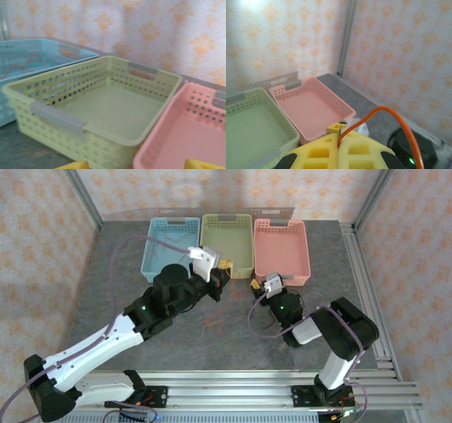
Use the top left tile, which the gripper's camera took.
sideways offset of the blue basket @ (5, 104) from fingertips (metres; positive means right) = -0.204
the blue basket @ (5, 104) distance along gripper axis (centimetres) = 16.9
